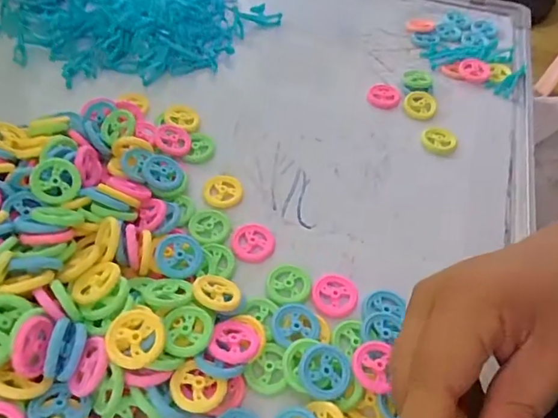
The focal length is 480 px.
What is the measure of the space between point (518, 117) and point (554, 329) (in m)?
0.304

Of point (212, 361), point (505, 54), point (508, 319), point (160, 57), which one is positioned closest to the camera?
point (508, 319)

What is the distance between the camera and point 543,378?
188mm

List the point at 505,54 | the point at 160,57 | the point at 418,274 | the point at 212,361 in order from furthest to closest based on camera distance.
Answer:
the point at 505,54 > the point at 160,57 > the point at 418,274 > the point at 212,361

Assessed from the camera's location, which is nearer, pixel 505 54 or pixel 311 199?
pixel 311 199

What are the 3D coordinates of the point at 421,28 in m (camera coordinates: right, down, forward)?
(0.154, -0.196, 0.519)

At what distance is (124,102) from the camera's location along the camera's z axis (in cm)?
40.4

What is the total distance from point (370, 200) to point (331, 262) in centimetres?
6.9

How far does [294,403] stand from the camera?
0.268 m

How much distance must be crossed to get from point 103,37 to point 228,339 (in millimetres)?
327

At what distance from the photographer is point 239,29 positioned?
0.497m

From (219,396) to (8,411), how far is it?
102 mm

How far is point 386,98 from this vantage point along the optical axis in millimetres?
441

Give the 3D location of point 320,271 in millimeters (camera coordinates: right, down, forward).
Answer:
(29, 43, 327)

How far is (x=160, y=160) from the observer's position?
1.166 ft

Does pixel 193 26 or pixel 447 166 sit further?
pixel 193 26

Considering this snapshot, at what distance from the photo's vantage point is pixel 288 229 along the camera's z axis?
349 millimetres

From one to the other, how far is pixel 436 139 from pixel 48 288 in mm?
317

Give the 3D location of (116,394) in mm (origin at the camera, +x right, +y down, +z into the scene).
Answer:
(-83, 96, 246)

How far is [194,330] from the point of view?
0.883ft

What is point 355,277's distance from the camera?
1.061 feet

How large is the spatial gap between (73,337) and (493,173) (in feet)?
1.087
